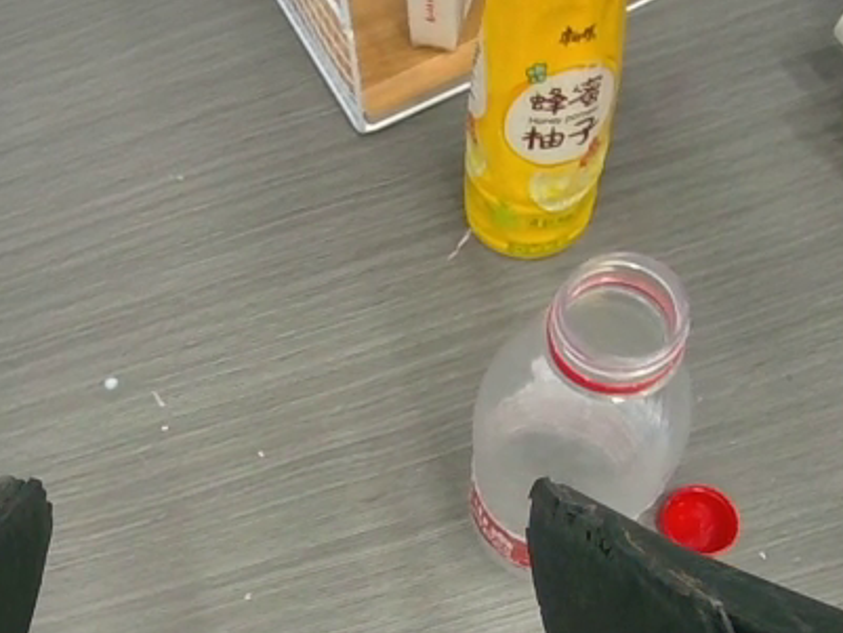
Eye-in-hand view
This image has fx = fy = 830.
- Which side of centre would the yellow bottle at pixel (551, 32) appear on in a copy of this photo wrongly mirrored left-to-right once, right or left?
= left
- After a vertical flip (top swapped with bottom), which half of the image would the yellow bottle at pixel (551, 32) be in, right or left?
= right
